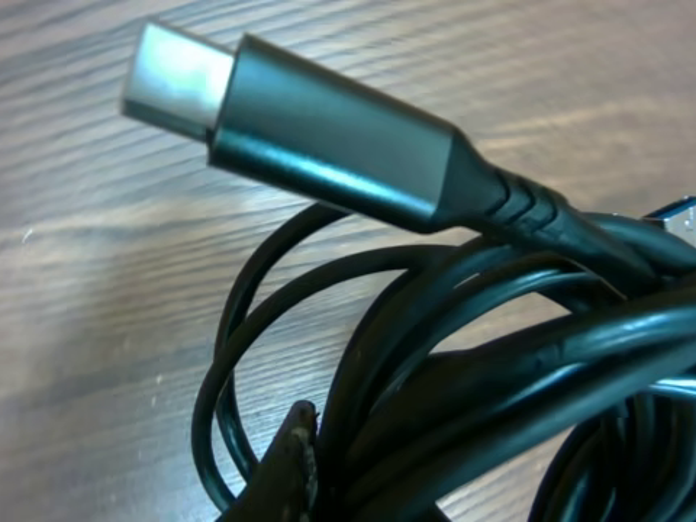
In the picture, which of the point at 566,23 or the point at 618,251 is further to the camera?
the point at 566,23

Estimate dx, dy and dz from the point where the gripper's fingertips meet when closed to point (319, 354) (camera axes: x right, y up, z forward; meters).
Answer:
(-0.014, -0.016, 0.154)

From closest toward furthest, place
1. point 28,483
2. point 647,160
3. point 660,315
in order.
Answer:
point 660,315
point 28,483
point 647,160

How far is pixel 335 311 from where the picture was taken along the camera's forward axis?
0.25 metres

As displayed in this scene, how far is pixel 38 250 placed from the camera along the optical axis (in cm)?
21.0

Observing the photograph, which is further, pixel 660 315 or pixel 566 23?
pixel 566 23

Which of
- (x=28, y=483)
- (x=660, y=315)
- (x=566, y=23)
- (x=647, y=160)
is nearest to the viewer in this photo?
(x=660, y=315)

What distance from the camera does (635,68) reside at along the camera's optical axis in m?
0.28

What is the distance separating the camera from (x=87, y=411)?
0.728 ft

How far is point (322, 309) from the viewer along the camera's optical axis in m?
0.25

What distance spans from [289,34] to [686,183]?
26.5 cm

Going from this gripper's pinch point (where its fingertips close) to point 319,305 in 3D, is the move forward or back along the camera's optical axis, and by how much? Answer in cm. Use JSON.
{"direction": "forward", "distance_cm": 15.1}

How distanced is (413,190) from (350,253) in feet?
0.61

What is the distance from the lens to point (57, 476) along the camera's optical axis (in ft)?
0.73

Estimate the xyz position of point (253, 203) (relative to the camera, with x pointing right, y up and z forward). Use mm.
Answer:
(-47, 28, 232)

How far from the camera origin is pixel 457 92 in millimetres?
255

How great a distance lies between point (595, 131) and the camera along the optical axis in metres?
0.28

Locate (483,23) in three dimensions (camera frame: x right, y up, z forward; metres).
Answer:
(0.073, 0.129, 0.254)

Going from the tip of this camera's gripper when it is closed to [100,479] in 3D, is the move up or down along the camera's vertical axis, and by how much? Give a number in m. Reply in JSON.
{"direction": "down", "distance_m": 0.072}

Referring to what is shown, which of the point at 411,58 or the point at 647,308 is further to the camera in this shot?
the point at 411,58

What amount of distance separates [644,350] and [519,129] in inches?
8.73

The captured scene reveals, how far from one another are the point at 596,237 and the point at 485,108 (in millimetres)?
204

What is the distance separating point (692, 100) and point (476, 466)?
33.1 cm

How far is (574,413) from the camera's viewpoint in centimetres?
6.9

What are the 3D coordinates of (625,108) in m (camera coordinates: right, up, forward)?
(0.168, 0.093, 0.284)

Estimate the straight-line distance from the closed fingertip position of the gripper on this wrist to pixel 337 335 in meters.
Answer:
0.15

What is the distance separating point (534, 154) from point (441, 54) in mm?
78
